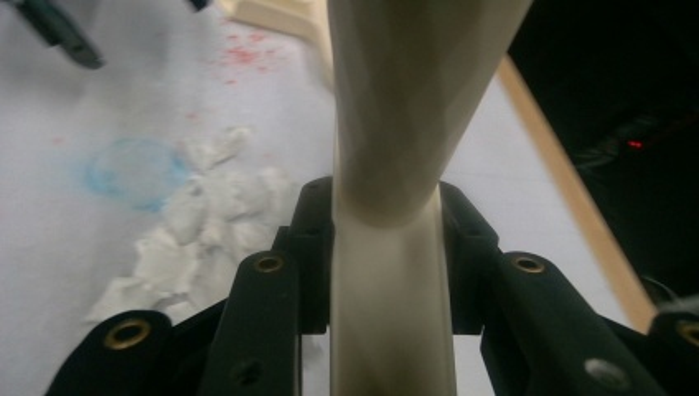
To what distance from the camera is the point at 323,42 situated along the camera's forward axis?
30.1 centimetres

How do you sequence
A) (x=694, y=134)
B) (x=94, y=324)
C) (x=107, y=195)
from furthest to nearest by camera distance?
(x=694, y=134)
(x=107, y=195)
(x=94, y=324)

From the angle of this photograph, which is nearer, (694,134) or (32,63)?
(32,63)

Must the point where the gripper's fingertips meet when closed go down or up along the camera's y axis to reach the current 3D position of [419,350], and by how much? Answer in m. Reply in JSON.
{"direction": "down", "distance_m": 0.023}

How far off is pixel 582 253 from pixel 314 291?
1.166 ft

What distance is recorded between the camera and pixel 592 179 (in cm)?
172.2

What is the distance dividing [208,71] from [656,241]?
70.19 inches

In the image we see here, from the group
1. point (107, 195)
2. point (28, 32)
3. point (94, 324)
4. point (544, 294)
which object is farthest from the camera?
point (28, 32)

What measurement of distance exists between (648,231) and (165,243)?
1.832 metres

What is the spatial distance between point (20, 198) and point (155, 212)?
0.056 metres

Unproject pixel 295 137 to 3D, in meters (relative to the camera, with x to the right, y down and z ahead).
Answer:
(-0.037, -0.044, 0.257)

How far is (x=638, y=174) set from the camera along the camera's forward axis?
1550mm

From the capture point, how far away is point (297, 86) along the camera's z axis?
0.935ft

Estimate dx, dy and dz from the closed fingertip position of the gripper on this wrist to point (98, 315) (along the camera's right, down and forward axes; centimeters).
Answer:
(-11.8, 4.3, 4.3)

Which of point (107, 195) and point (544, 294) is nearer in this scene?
point (544, 294)

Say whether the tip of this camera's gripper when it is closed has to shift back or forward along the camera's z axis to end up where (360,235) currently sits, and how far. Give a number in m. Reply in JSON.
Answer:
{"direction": "back", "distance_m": 0.022}

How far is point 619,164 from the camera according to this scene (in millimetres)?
1639

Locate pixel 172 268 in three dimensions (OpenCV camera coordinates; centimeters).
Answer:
(-8.7, 3.4, 17.7)

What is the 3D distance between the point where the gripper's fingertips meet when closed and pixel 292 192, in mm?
129

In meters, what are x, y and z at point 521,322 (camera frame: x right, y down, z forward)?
(0.030, 0.021, 0.061)

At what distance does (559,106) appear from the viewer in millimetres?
1364

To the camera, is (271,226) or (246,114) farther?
(246,114)

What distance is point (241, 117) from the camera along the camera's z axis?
24.5cm

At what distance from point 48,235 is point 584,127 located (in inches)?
69.65

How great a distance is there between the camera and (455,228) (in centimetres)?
8.4

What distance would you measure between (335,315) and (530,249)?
0.284 metres

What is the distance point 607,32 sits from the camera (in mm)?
1165
